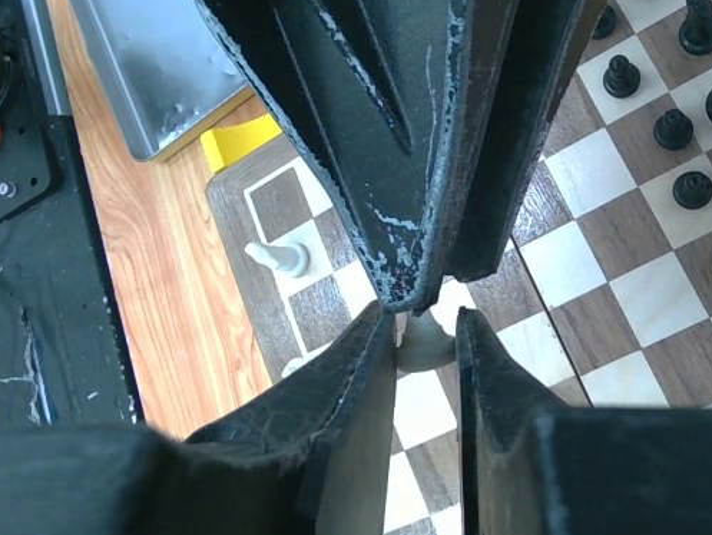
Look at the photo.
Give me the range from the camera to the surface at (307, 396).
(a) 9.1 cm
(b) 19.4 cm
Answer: a
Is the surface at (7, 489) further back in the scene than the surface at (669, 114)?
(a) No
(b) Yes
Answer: a
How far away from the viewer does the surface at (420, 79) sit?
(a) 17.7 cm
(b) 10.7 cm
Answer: b
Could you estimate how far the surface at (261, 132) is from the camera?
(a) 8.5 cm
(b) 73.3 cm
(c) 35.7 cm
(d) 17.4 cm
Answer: c
